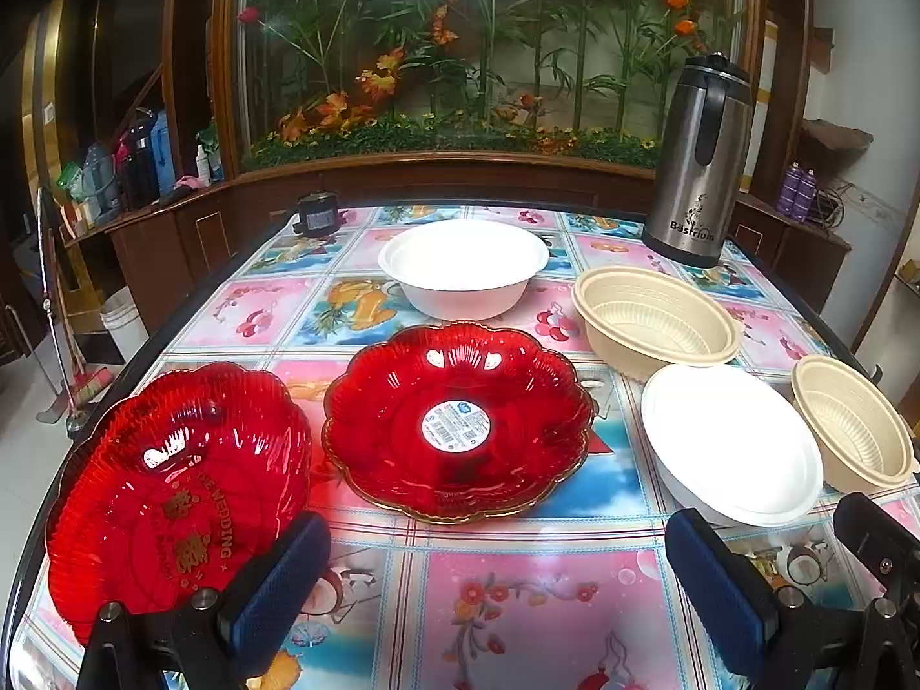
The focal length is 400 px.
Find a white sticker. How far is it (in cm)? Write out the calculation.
Pixel: (458, 425)
Opposite edges: (421, 426), (490, 426)
Size in the image = 490 - 421 = 69 px
Real size: about 4.5 cm
Depth = focal length * real size / size in the image = 400 * 4.5 / 69 = 26.1 cm
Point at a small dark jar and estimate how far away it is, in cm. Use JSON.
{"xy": [316, 213], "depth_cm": 47.6}
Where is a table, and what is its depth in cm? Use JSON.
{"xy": [536, 650], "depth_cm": 15.7}
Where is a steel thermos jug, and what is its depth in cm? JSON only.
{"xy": [700, 160], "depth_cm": 38.1}
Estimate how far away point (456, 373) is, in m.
0.283
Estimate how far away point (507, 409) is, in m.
0.271
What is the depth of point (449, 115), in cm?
105.8
